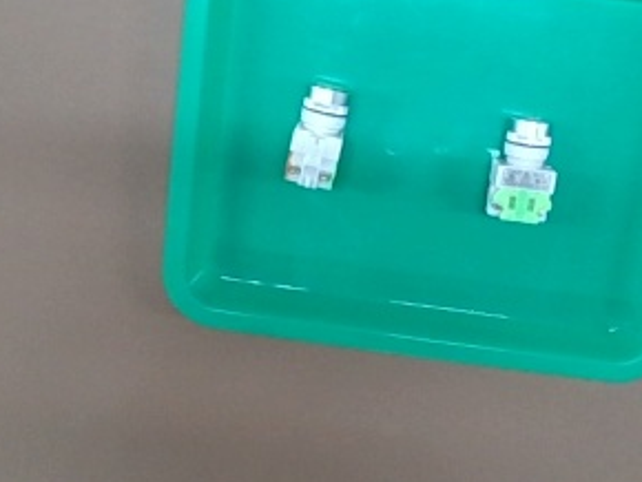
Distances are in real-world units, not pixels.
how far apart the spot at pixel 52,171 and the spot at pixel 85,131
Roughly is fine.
roughly 0.04 meters

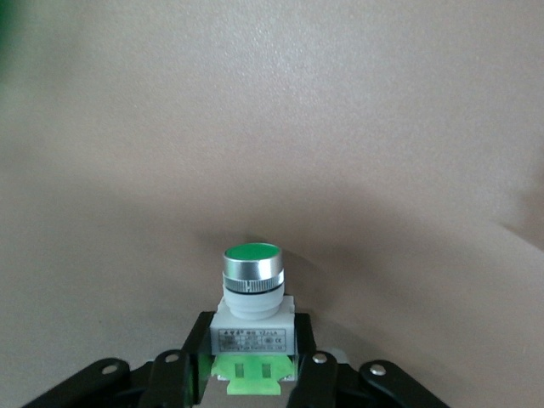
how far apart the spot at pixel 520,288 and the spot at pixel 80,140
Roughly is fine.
roughly 0.22 meters

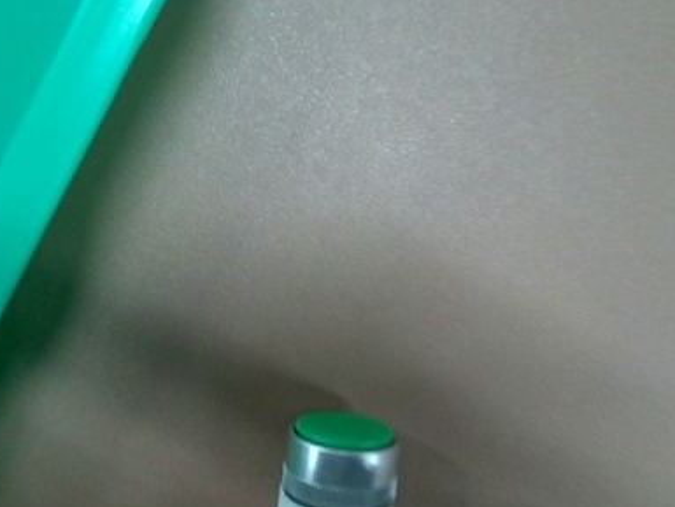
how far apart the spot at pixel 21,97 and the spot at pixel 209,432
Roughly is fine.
roughly 0.10 meters

